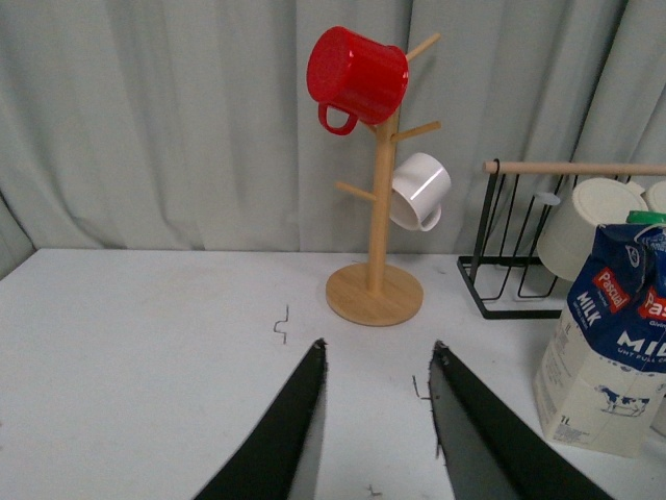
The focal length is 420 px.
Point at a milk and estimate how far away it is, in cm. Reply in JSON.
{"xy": [610, 348], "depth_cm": 29.4}
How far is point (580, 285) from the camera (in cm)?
35.0
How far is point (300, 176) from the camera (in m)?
0.537
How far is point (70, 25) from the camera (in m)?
0.432
